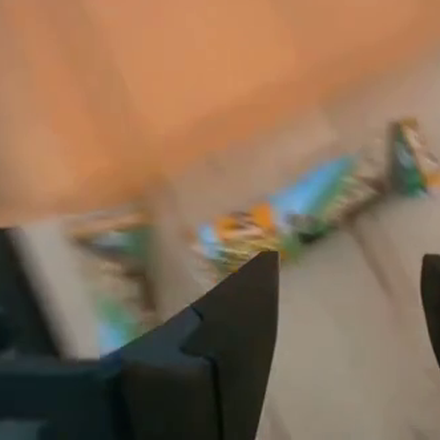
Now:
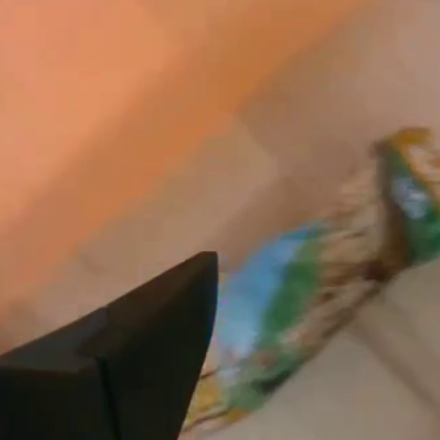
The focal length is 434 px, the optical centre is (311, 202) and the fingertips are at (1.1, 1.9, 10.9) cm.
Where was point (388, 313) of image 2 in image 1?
[375, 224]
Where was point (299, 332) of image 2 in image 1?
[332, 210]
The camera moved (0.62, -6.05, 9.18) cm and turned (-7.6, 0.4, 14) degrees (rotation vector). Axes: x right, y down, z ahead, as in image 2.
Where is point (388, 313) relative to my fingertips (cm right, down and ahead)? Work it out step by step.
In image 1: (375, 224)
Lens distortion: small
Corrected for the turn = (375, 224) rotated by (7.6, -0.4, -14) degrees = (369, 151)
Shift in y = 151 - 313 = -162 px
Pixels from centre = 151 - 202 = -51 px
Depth = (focal length · move down - pixels from centre · move ahead) / shift = (434 · (-6.05) - (-51) · 9.18) / (-162) = (-2625.7 - (-468.18)) / (-162) = -2157.52 / (-162) = 13.3 cm
Right of the camera = (x - centre x) · depth / focal length = (388 - 311) · 13.3 / 434 = 2.4 cm
Down from the camera = (y - centre y) · depth / focal length = (313 - 202) · 13.3 / 434 = 3.4 cm
Offset = (right, down, depth) - fingertips = (2.4, 3.4, 13.3) - (1.1, 1.9, 10.9) = (1.3, 1.5, 2.4) cm
If I closed now, would that point be between the fingertips? no
